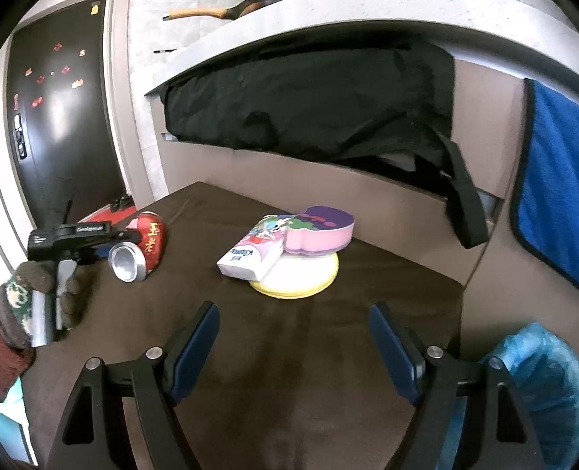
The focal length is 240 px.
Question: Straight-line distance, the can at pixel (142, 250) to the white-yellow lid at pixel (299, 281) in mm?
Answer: 215

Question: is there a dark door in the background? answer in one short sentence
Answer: yes, there's a dark door at the far left.

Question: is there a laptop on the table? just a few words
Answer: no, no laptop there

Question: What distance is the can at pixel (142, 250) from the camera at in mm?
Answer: 275

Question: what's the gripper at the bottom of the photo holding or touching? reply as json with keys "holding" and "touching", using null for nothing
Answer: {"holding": null, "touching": null}

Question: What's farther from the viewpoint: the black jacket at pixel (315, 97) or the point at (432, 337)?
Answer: black jacket at pixel (315, 97)

